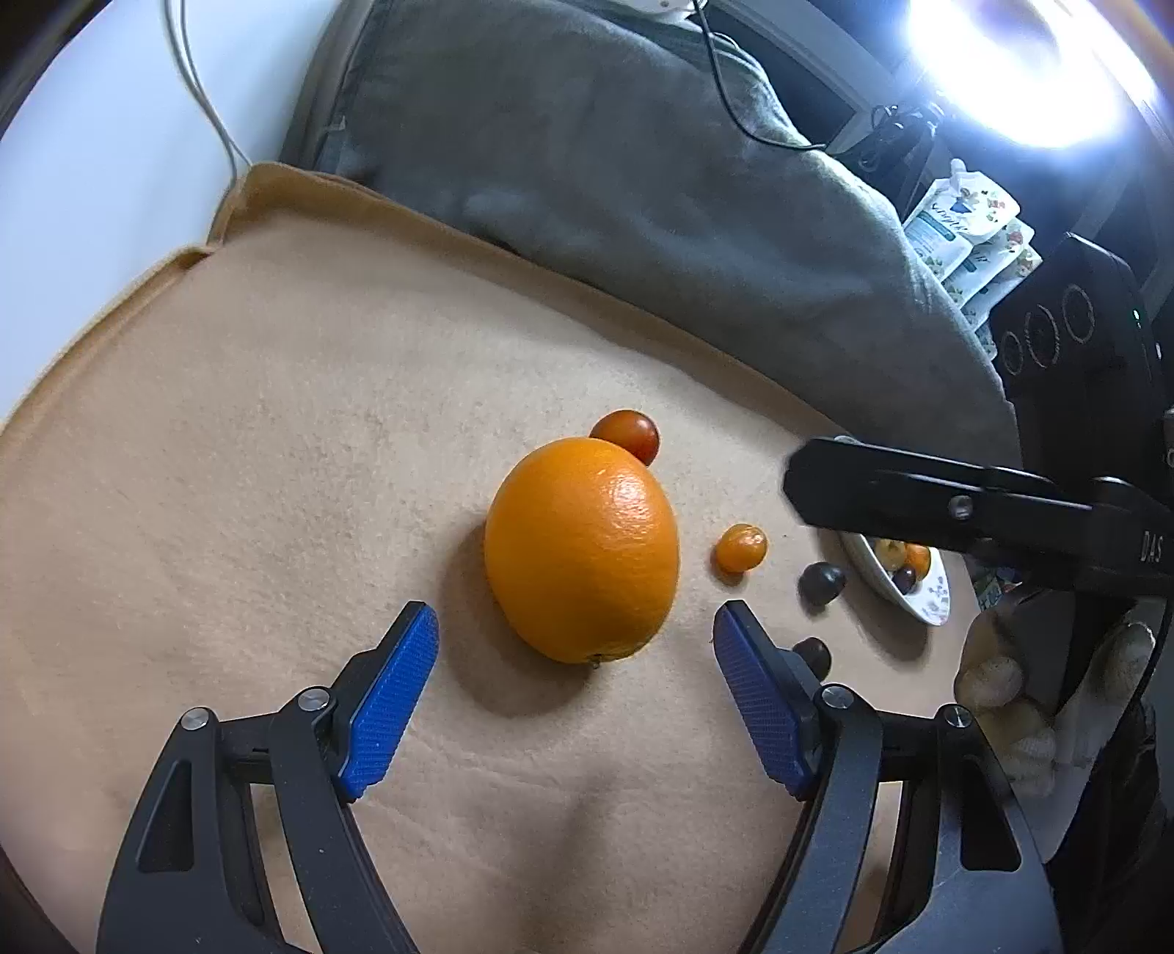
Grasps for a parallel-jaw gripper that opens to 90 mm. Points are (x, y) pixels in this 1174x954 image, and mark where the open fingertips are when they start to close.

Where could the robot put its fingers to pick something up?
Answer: [[710, 515], [759, 589]]

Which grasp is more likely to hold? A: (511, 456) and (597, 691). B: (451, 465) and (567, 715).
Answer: A

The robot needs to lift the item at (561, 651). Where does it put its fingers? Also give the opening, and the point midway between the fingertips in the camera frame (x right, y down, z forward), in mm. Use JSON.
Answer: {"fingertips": [[514, 457], [623, 688]], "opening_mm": 86, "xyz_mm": [-5, 25, 142]}

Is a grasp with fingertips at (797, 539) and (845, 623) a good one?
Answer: Yes

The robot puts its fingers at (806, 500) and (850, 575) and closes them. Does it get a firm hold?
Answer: No

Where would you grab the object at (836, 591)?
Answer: [[800, 552], [834, 619]]

